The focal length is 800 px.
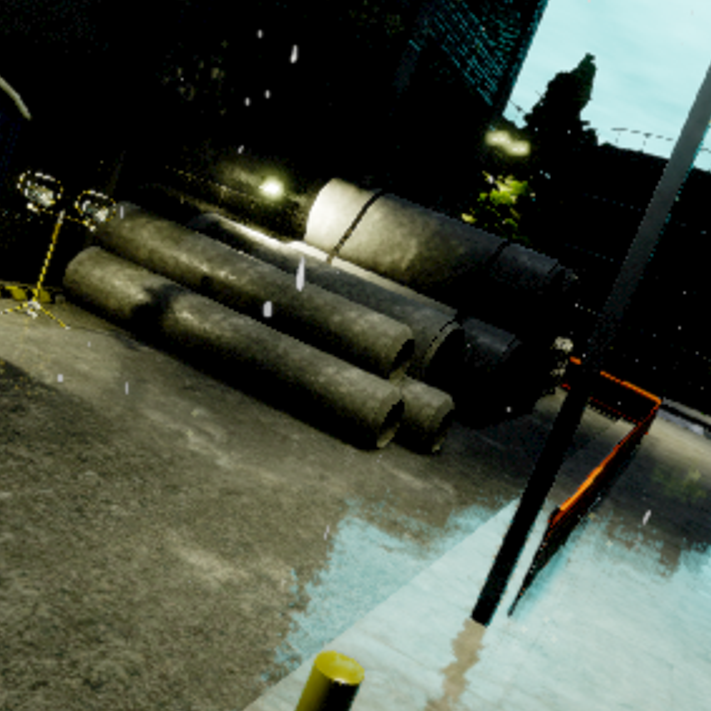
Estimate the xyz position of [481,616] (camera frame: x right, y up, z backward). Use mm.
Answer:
(1127, -2303, -6889)

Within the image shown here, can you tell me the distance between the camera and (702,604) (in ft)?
31.6

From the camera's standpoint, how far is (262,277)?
12746mm

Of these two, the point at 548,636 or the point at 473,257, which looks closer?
the point at 548,636

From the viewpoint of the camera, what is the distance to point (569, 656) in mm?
6853

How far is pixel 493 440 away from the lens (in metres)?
15.3

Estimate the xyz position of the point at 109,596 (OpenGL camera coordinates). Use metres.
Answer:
(-1.64, -1.66, -5.70)

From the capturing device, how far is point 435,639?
635 cm

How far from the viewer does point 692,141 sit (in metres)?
6.18

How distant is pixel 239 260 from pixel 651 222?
7.91 metres

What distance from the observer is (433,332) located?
13763 millimetres

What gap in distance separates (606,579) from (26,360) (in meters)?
7.34

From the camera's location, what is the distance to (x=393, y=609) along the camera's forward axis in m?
6.61

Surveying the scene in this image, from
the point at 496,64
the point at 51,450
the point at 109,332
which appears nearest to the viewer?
the point at 51,450

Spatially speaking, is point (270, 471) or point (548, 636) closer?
point (548, 636)

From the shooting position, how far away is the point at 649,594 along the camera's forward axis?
30.4 ft

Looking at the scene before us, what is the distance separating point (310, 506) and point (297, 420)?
314 centimetres

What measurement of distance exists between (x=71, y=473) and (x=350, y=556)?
102 inches

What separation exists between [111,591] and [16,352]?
5.20 metres

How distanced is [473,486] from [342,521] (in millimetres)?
3681

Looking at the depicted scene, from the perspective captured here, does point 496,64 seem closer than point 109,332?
No

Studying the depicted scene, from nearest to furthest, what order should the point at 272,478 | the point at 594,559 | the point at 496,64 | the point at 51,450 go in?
the point at 51,450 → the point at 272,478 → the point at 594,559 → the point at 496,64

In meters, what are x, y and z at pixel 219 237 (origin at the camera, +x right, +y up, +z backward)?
(-2.41, 2.16, -15.50)
